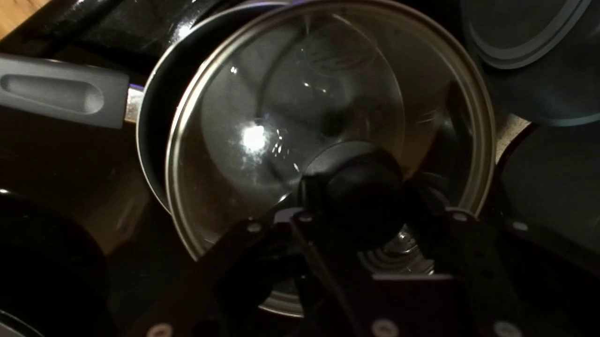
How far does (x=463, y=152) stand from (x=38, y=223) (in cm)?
38.5

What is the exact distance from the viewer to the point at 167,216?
36.6 centimetres

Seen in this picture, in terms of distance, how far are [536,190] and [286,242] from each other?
0.48 meters

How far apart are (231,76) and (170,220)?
23.7cm

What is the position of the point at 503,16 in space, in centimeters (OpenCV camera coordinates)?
(21.4, -16.3, 36.5)

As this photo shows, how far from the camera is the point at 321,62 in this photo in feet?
0.62

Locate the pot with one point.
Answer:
(157, 122)

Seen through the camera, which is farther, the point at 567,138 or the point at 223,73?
the point at 567,138

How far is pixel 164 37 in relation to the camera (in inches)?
11.52

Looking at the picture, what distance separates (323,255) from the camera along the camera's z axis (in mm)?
96

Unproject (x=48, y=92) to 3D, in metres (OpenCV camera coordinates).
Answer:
(-0.148, -0.045, 0.201)

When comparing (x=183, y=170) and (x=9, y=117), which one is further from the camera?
(x=9, y=117)

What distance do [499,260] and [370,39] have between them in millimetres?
133

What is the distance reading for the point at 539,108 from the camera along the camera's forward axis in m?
0.35

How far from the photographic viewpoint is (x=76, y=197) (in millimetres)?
337

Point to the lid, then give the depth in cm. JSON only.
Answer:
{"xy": [290, 103], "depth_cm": 19.2}

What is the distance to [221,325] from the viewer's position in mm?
80

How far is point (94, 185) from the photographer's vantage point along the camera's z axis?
1.102ft

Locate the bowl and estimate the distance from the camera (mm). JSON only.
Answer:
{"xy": [555, 89], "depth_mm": 369}

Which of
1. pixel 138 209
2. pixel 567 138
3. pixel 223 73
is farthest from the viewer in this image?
pixel 567 138
